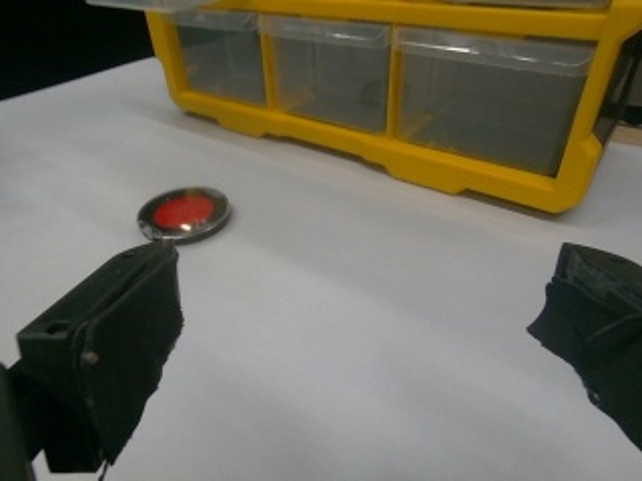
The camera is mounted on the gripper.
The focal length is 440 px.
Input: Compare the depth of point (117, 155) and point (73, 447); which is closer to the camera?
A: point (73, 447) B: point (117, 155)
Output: A
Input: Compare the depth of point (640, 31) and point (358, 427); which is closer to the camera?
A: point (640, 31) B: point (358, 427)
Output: B
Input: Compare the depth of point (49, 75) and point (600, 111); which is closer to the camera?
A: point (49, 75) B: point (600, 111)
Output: B
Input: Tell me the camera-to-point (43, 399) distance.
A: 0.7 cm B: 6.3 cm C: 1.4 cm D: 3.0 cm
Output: B
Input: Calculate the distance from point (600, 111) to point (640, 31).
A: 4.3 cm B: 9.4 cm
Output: A
